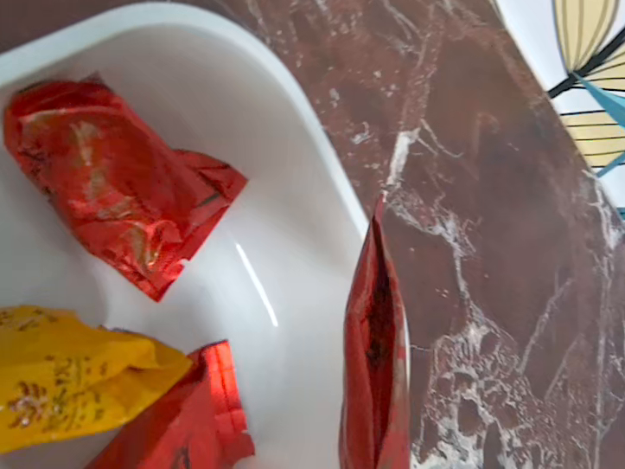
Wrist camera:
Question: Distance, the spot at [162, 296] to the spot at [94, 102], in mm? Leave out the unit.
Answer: 81

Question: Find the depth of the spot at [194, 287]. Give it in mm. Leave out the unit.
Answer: 236

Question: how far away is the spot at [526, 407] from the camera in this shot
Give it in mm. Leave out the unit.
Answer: 400

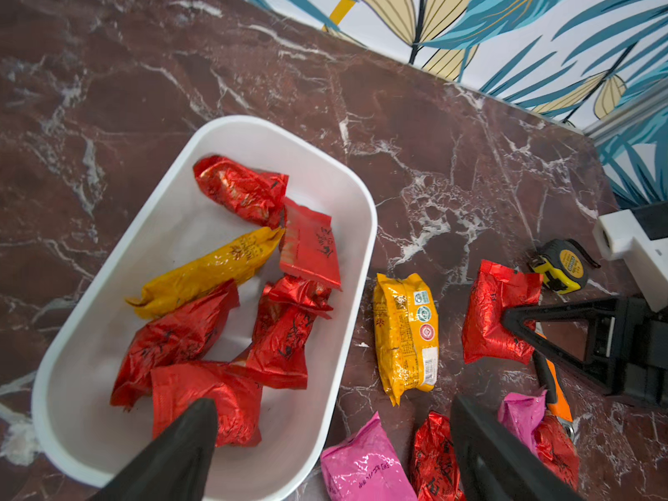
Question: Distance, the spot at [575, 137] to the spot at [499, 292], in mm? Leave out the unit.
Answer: 592

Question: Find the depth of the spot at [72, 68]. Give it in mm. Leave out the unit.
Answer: 257

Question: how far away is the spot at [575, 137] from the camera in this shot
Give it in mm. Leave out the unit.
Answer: 625

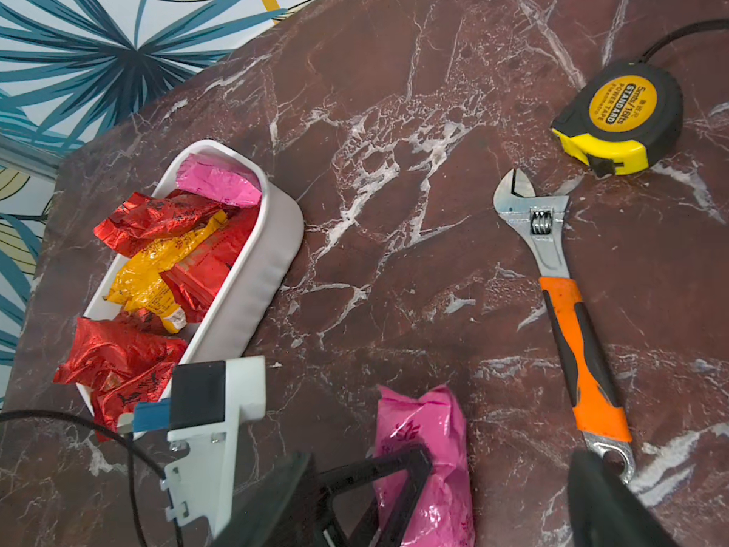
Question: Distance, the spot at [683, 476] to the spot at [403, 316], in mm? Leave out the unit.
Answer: 206

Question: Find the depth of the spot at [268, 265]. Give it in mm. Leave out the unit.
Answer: 389

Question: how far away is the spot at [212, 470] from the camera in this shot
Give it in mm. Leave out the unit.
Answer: 231

